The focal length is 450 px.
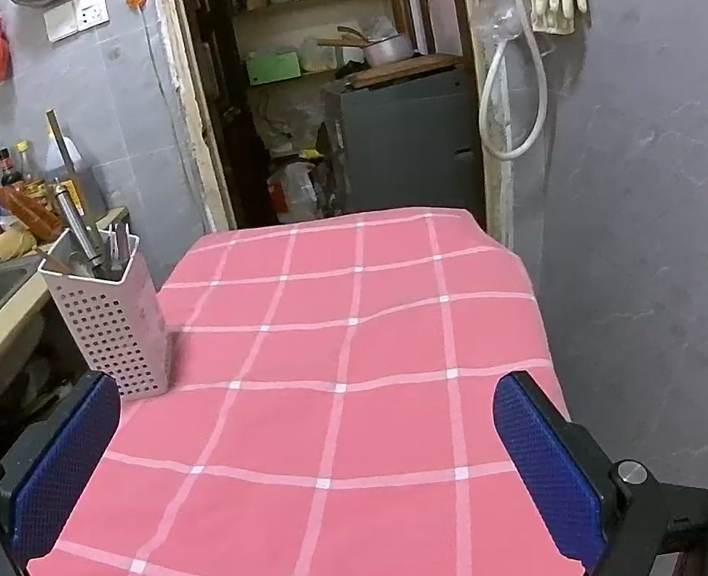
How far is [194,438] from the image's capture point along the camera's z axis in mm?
359

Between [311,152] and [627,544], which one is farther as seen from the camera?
[311,152]

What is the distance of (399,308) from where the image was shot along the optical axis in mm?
488

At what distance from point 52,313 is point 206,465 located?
87.0 centimetres

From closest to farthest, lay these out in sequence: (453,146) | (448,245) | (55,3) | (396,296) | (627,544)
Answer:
1. (627,544)
2. (396,296)
3. (448,245)
4. (55,3)
5. (453,146)

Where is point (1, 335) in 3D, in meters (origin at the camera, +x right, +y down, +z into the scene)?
(-0.538, 0.088, 0.532)

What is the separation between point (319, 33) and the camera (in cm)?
199.0

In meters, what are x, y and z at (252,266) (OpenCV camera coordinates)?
(-0.145, -0.029, 0.625)

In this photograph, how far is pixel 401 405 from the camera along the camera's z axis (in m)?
0.37

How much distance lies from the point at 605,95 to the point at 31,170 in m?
1.33

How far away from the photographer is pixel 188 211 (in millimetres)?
1034

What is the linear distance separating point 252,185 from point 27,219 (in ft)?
3.50

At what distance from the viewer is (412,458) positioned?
0.32 meters

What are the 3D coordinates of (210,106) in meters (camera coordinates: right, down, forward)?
(-0.345, -0.441, 0.987)

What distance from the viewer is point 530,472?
9.3 centimetres

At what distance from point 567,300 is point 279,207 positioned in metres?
1.30

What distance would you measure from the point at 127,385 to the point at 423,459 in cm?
29.8

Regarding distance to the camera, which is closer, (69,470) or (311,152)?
(69,470)

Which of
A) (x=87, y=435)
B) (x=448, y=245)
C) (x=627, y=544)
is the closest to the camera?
(x=627, y=544)

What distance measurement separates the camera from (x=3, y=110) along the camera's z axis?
82.0 centimetres

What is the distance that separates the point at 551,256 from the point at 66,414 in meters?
1.18

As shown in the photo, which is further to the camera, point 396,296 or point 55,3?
point 55,3

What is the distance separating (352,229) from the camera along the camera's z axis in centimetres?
65.7
